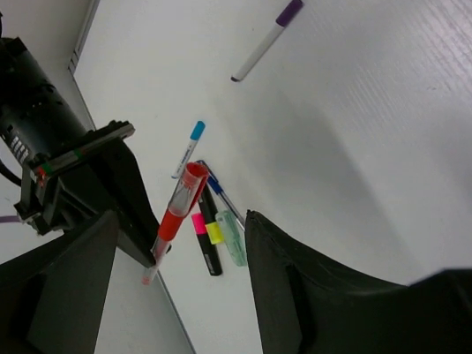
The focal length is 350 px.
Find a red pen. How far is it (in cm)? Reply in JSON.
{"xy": [191, 184], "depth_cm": 15.5}
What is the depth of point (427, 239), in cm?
31.8
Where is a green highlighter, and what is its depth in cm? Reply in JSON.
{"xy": [224, 217], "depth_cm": 50.9}
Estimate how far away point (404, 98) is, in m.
0.309
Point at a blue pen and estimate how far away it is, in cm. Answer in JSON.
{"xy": [217, 184], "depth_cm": 52.0}
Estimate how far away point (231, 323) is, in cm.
56.9
